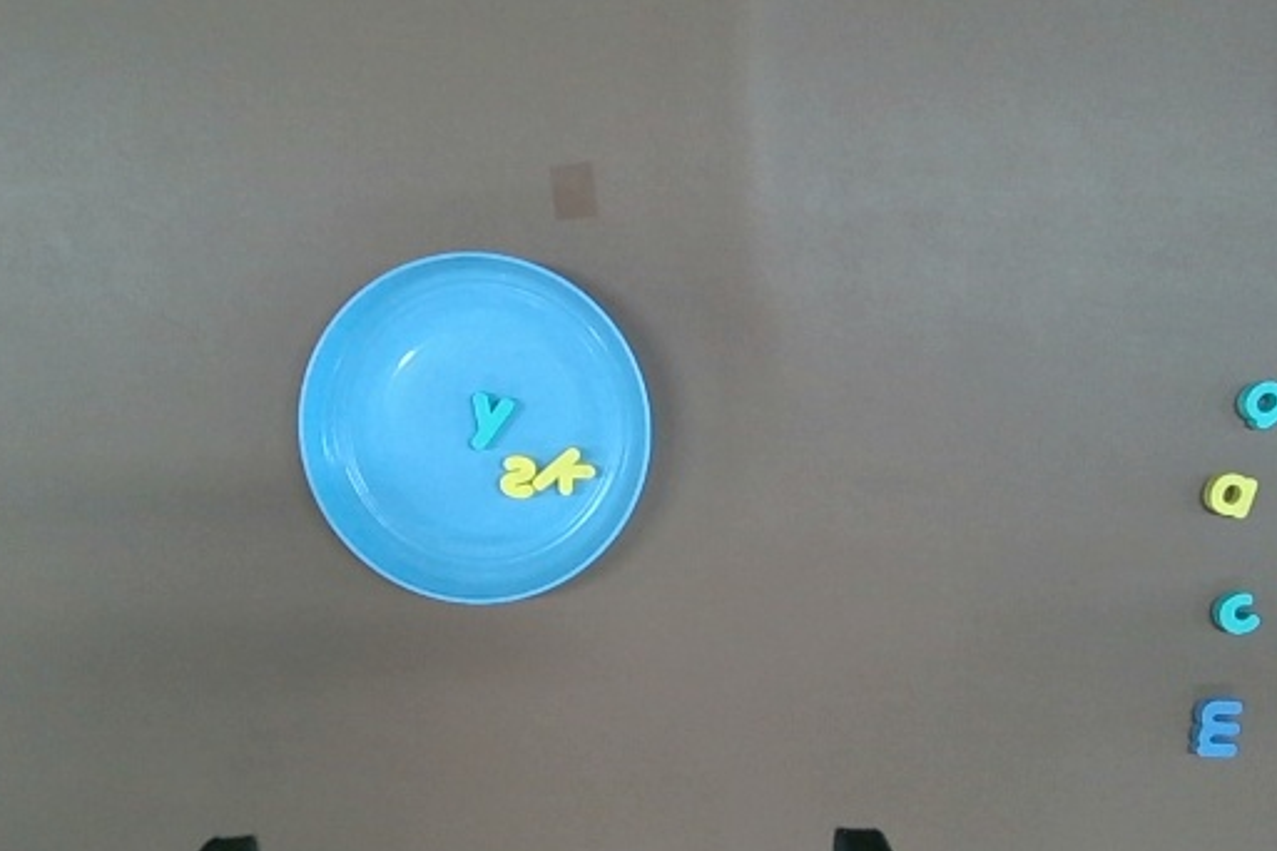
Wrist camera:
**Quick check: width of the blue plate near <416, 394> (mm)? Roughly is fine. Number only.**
197

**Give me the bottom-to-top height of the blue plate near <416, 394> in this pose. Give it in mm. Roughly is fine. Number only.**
21

